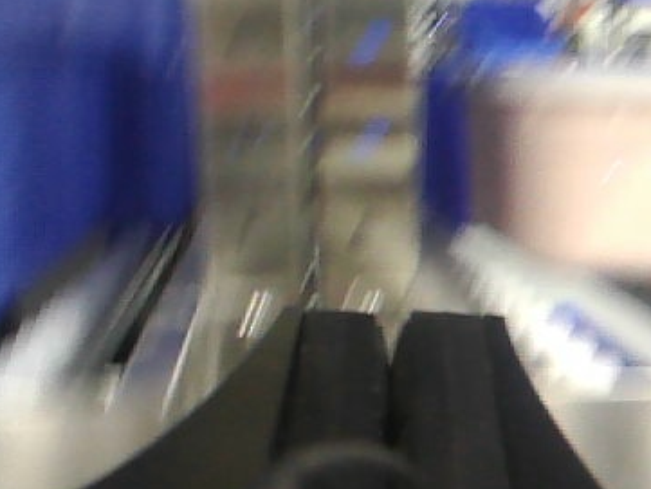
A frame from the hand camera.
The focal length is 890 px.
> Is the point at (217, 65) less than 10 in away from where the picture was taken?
No.
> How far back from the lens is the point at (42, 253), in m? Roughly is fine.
0.54 m.
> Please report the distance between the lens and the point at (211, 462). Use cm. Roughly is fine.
8 cm.
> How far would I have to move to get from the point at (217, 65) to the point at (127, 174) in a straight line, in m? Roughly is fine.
0.38 m.
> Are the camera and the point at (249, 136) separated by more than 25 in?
No.
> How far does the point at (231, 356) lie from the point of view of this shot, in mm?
371 mm.
